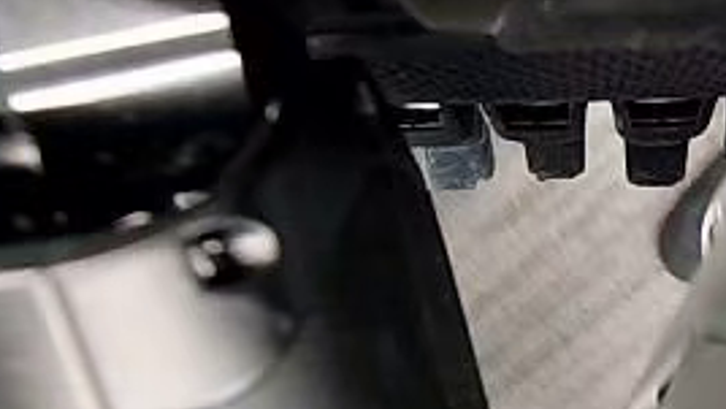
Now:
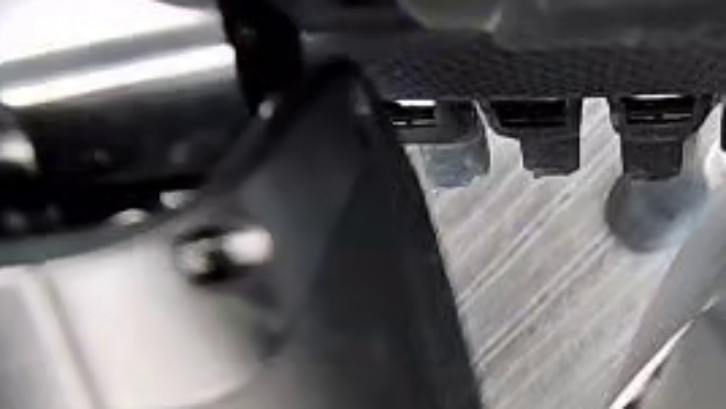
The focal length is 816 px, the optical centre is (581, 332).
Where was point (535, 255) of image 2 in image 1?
[572, 273]
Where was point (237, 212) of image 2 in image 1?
on the gripper
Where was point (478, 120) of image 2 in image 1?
on the gripper
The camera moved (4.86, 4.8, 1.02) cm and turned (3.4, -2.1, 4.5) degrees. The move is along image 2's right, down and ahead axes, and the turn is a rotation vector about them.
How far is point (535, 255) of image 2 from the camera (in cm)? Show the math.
Same point in image 1: (572, 273)
Lens distortion: small
Corrected for the turn = (572, 273) rotated by (-3.4, 2.1, -4.5) degrees = (599, 321)
Parallax in y = 321 - 255 = 66 px
Pixels from centre = 321 - 332 = -11 px
Depth = (focal length · move down - pixels from centre · move ahead) / parallax = (816 · 4.8 - (-11) · 1.02) / 66 = (3916.8 - (-11.22)) / 66 = 3928.02 / 66 = 59.5 cm
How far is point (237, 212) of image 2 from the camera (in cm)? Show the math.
Same point in image 1: it moves with the camera, so can't triangulate
Depth ≈ 4.6 cm
